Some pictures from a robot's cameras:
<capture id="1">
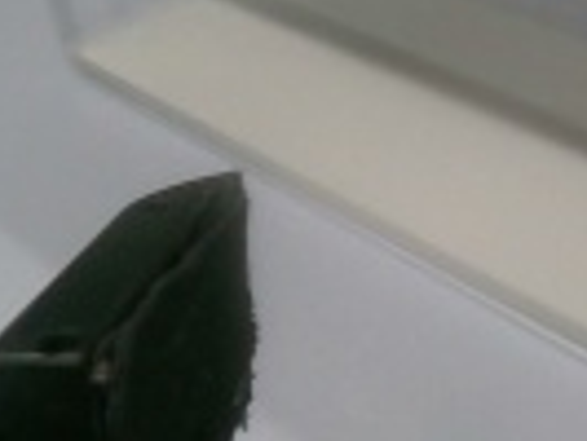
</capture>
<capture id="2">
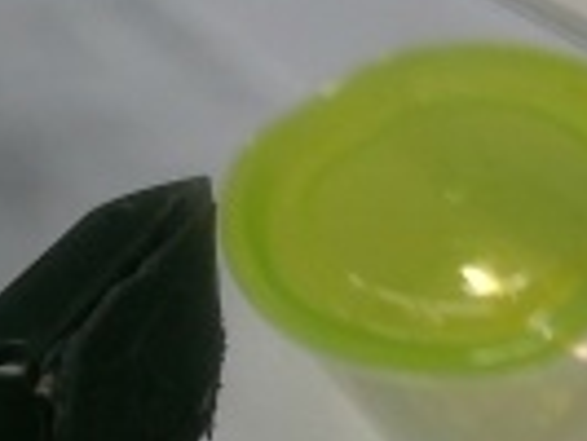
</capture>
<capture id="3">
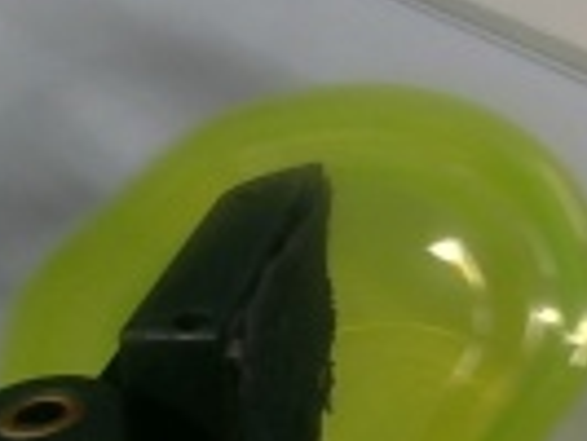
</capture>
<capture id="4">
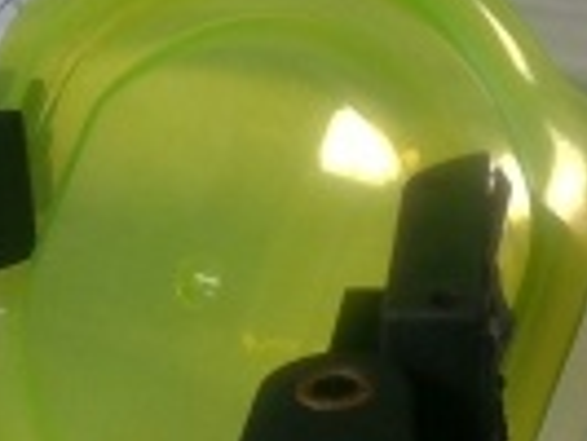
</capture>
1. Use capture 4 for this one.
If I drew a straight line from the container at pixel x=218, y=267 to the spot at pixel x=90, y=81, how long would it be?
I get 1.5 inches.
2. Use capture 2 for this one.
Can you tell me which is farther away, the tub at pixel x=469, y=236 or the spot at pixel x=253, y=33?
That's the spot at pixel x=253, y=33.
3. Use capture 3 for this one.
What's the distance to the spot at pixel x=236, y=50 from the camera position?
It's roughly 12.8 inches from the lens.
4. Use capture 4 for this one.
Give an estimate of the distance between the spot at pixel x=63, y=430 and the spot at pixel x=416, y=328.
roughly 2.9 inches
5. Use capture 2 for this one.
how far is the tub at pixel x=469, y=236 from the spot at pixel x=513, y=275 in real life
Somewhere around 0.7 inches.
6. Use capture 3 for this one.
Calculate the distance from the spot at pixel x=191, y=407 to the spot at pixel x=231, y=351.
Best guess: 0.2 inches.
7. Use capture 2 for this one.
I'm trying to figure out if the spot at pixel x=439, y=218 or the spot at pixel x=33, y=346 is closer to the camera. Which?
The spot at pixel x=33, y=346 is closest.
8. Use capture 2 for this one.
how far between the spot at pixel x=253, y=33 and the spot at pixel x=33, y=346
approx 13.2 inches
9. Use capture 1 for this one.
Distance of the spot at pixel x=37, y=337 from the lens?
Its depth is about 2.8 inches.
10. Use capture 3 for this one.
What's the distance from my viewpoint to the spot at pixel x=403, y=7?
Somewhere near 12.2 inches.
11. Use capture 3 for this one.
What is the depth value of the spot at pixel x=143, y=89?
Roughly 12.8 inches.
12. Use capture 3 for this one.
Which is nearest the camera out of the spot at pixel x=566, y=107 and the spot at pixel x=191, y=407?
It looks like the spot at pixel x=191, y=407 is nearer.
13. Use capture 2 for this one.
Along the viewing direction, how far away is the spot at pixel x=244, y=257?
8.4 inches, roughly.
